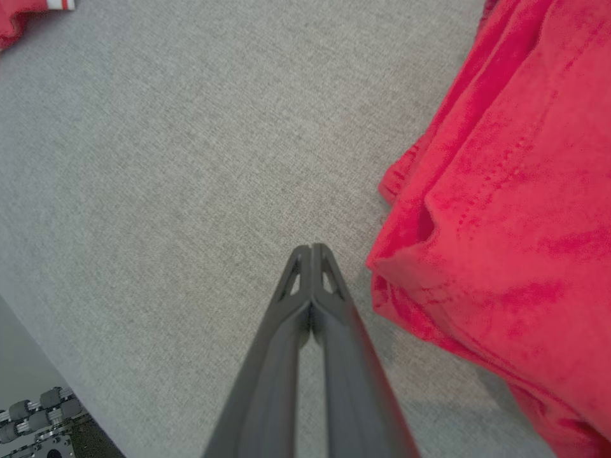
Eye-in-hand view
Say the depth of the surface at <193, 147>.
about 16.8 cm

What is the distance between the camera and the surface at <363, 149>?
about 14.8 cm

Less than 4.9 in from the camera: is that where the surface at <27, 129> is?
no

